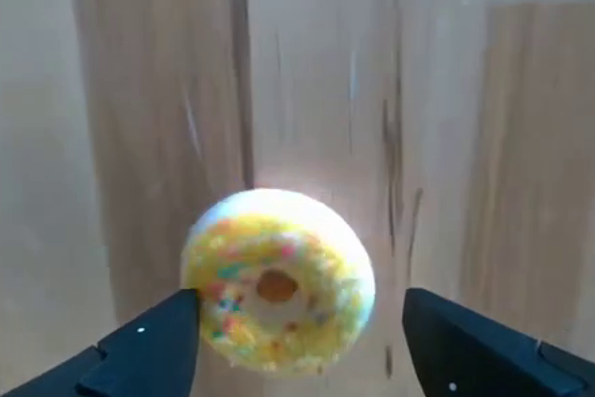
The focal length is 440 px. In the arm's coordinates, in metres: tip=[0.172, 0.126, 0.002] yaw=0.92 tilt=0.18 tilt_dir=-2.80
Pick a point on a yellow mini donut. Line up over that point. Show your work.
Yellow mini donut: pixel (278, 297)
Going straight down, the gripper lands at: (308, 304)
Gap right in the picture ≈ -0.007 m
Gap up in the picture ≈ 0.001 m
Picture right, in the arm's axes = (cos(yaw), sin(yaw)) = (cos(0.92), sin(0.92)) = (0.606, 0.796)
Picture up, in the arm's axes = (-sin(yaw), cos(yaw)) = (-0.796, 0.606)
Move = gap right × picture right + gap up × picture up = -0.007 × (0.606, 0.796) + 0.001 × (-0.796, 0.606) = (-0.005, -0.005) m
New position = tip + move = (0.172, 0.126) + (-0.005, -0.005) = (0.167, 0.121) m
Length of the move = √((-0.005)² + (-0.005)²) = 0.007 m
Already lined up (within 0.02 m)? 0.007 < 0.02, so yes
